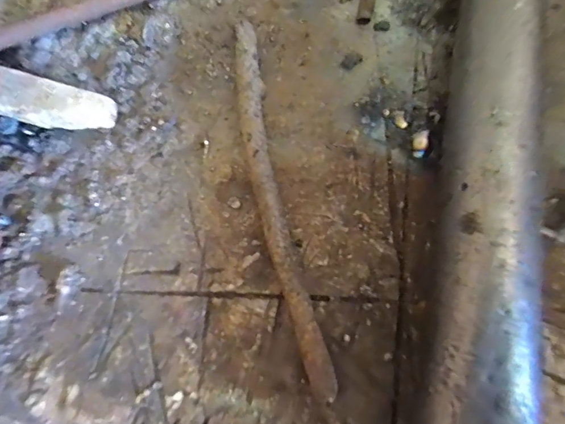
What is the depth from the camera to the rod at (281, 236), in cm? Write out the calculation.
Edge pixels: (237, 25), (324, 402)
Physical size across the view ~ 9.6 cm
Size in the image = sqrt((324 - 237)**2 + (402 - 25)**2) = 387 px
Focal length ~ 420 px
Depth = focal length * physical size / size in the image = 420 * 9.6 / 387 = 10.4 cm
